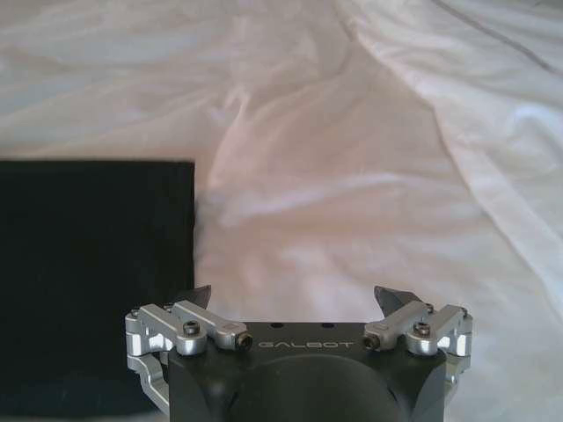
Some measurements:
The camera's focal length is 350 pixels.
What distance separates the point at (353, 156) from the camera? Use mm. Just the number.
354
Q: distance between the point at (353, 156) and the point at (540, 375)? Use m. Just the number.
0.229
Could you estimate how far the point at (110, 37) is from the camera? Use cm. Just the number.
47.9
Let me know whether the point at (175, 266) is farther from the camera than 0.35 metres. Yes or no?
no
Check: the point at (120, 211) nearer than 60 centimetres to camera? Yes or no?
yes
